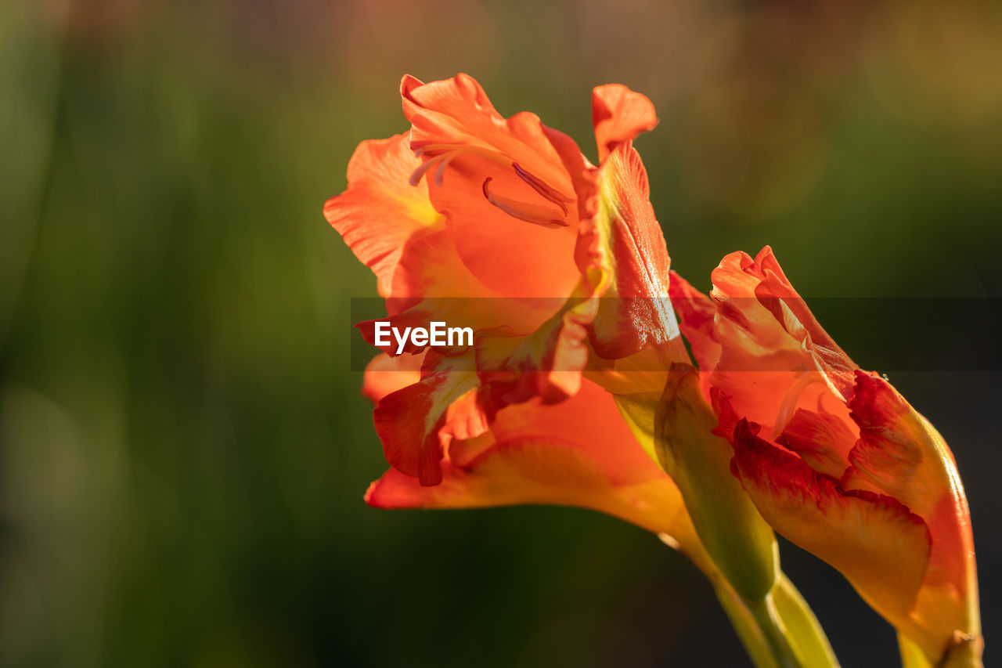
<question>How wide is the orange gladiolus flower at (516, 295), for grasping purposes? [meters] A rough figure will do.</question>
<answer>approx. 0.08 metres</answer>
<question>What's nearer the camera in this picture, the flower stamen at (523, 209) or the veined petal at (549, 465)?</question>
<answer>the flower stamen</answer>
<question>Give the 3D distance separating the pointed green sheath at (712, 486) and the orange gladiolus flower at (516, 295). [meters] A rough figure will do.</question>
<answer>approx. 0.05 metres</answer>
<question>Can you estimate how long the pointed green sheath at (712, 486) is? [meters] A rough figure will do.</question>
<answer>approx. 0.04 metres</answer>
